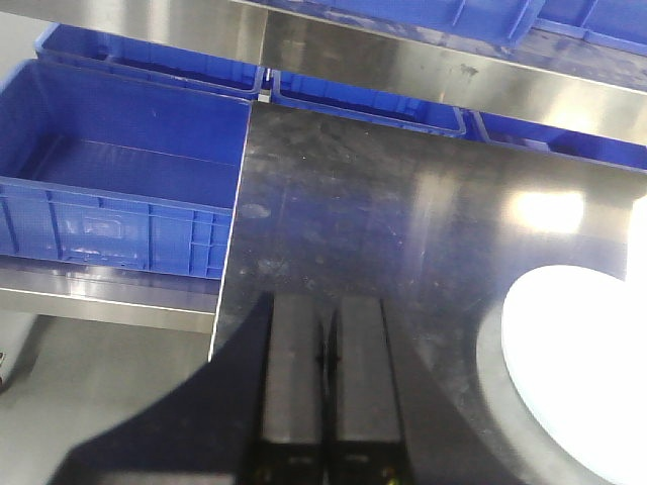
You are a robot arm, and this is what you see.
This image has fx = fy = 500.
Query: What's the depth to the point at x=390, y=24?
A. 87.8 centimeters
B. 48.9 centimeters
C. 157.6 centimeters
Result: B
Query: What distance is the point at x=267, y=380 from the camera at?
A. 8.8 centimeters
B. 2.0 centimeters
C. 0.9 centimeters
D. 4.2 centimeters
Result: A
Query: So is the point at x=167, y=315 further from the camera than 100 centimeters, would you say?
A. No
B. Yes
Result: A
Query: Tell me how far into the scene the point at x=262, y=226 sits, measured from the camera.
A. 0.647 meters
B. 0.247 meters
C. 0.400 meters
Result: C
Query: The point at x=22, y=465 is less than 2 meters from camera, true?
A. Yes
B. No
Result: A
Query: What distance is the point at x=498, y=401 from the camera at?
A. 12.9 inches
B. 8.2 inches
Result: A
